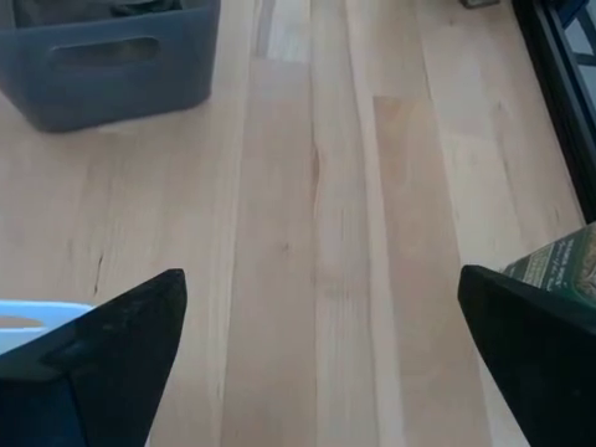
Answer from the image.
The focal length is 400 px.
[request] Does the surface at column 365, row 369 lie farther from the camera than the surface at column 381, row 35?
[reply] No.
[request] How far does the surface at column 22, row 251 lie from the point of view of this shot, in millimetres? Just the number.
[reply] 217
[request] What's the distance from my viewpoint to the surface at column 270, row 359, in millimetres? Just the number.
[reply] 214
[request] the surface at column 404, row 293 further than 500 mm from cam
[reply] No.
[request] Depth to the surface at column 337, row 279, please. [millimetres] Just the number.
[reply] 240
[request] Camera distance of the surface at column 415, row 289, in millimetres? Just the number.
[reply] 245
